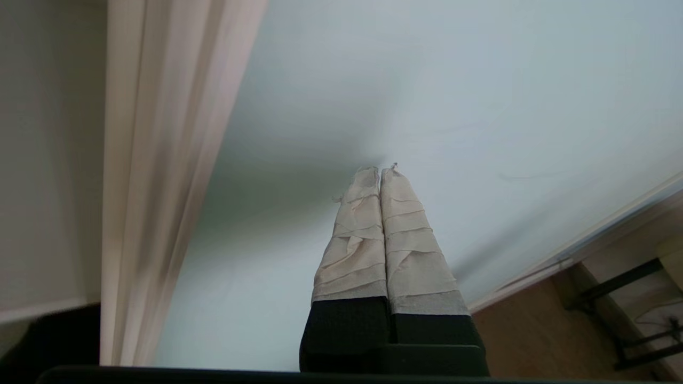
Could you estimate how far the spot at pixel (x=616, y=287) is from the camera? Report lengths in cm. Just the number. 156.5
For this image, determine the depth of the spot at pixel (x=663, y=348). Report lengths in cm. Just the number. 149.9
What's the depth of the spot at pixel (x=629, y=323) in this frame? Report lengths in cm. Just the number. 166.0
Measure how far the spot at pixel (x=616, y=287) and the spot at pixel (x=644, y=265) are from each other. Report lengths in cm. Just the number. 15.7
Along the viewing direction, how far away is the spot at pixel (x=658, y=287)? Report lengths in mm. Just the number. 1590
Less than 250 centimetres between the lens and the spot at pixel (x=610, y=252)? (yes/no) Yes
